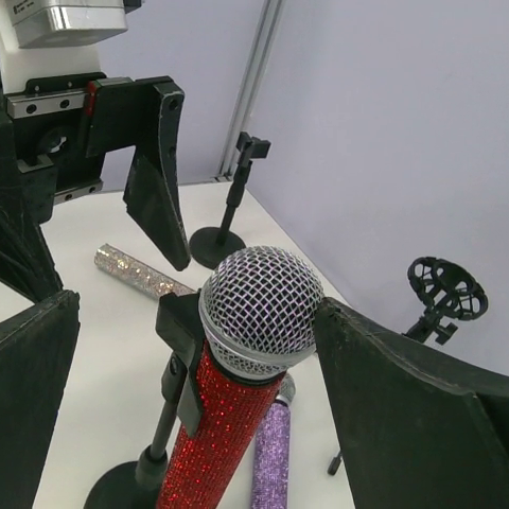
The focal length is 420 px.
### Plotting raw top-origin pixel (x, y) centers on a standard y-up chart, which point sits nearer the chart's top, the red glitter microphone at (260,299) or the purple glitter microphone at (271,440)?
the purple glitter microphone

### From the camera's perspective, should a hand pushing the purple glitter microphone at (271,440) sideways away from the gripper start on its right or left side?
left

